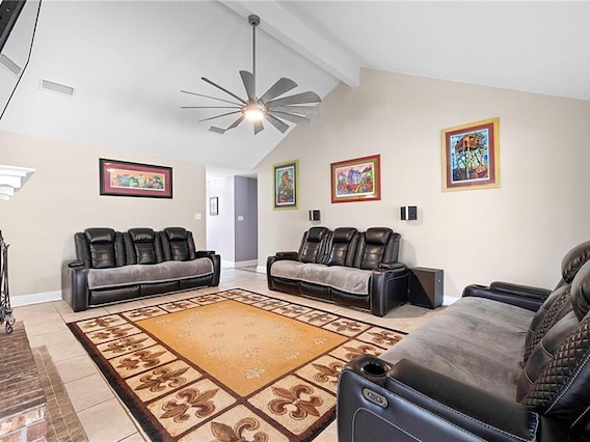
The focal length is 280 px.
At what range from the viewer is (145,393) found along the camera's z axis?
6.49ft

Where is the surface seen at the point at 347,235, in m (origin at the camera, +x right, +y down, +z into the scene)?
(0.90, 0.24, 4.79)

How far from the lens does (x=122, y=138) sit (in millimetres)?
4980

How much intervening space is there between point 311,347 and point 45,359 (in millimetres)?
2286

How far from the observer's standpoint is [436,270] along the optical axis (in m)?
3.88

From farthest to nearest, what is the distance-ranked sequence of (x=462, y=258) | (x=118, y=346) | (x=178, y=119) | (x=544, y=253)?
(x=178, y=119), (x=462, y=258), (x=544, y=253), (x=118, y=346)

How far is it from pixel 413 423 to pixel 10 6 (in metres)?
2.30

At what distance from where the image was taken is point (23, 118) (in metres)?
4.09

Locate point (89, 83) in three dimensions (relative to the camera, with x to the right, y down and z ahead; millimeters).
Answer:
(-2764, -1859, 3892)

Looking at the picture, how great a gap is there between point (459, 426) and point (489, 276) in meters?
3.52

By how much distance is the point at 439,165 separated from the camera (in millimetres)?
4050

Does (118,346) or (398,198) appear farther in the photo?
(398,198)

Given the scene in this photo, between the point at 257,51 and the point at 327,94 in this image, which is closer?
the point at 257,51

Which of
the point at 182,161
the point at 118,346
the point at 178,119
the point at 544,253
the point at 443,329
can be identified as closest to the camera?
the point at 443,329

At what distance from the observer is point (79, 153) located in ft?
15.7

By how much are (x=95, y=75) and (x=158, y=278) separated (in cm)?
295

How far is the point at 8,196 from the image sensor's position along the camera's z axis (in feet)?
4.78

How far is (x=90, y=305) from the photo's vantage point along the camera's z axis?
3928 mm

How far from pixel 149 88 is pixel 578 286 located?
5050mm

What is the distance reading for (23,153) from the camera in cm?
430

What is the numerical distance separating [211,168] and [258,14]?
4.24m

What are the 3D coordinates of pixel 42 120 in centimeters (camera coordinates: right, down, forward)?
(-368, -146, 423)

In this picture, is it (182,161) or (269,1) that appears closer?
(269,1)
